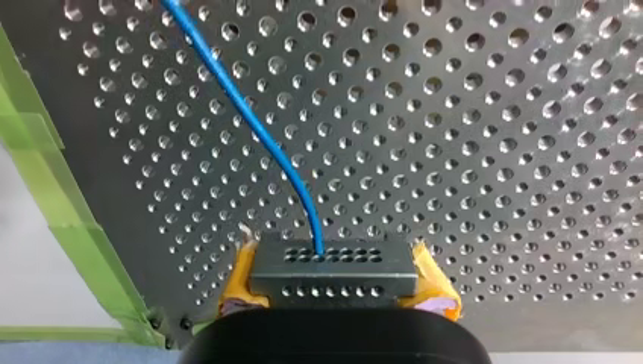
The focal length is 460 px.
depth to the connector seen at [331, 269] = 4 inches
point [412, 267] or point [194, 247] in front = point [412, 267]
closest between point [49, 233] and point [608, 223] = point [608, 223]
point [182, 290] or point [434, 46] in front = point [434, 46]
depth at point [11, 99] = 11 inches
